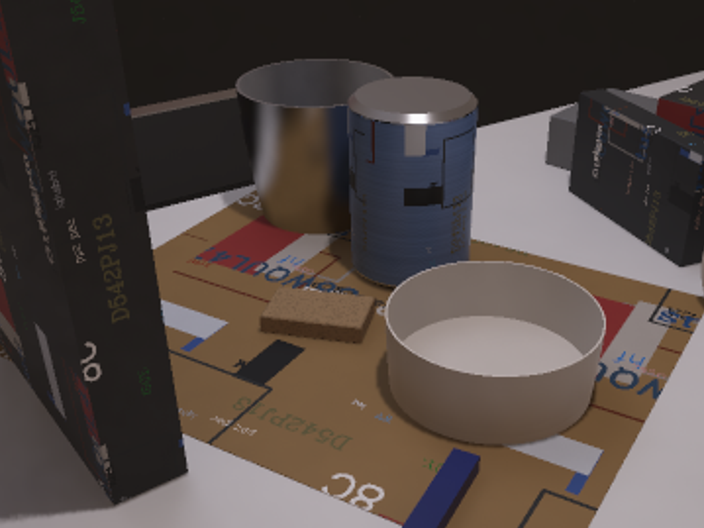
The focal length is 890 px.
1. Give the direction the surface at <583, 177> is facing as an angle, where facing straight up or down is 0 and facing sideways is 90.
90°
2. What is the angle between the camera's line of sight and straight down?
61°
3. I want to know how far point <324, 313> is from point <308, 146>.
12 centimetres
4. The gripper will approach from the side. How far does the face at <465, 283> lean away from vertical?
3°
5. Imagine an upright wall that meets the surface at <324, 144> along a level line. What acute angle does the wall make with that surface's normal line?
85°
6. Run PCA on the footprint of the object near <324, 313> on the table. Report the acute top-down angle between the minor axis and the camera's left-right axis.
75°
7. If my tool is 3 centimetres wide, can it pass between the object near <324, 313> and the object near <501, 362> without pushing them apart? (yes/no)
no
